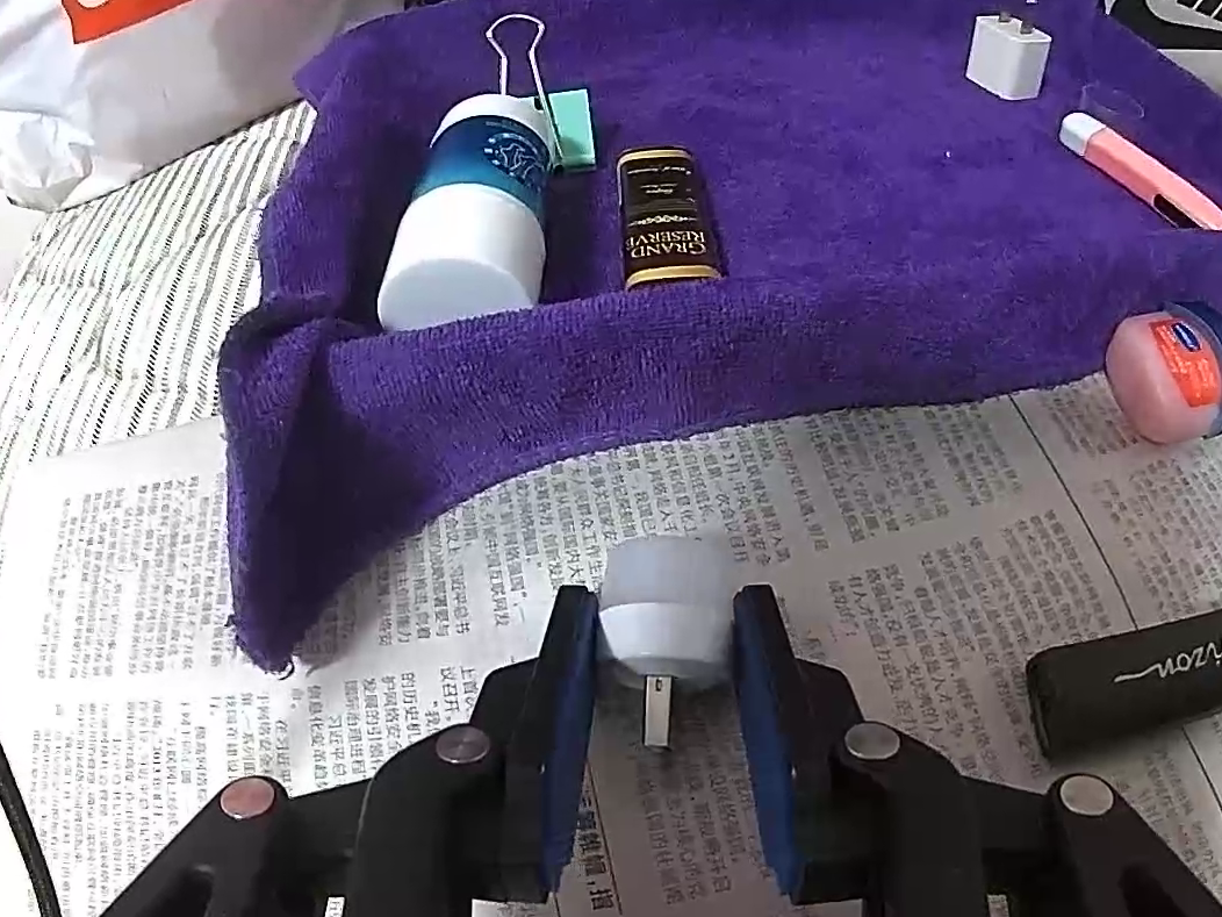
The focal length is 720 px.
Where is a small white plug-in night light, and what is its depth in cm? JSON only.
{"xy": [663, 608], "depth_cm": 10.8}
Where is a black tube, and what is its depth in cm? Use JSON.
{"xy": [1180, 672], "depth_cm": 10.3}
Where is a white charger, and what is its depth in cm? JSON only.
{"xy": [1008, 56], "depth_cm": 23.2}
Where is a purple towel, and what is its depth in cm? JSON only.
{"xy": [791, 224], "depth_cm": 19.2}
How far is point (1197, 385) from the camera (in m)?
0.134
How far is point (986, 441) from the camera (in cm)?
15.1
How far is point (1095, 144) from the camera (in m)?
0.207
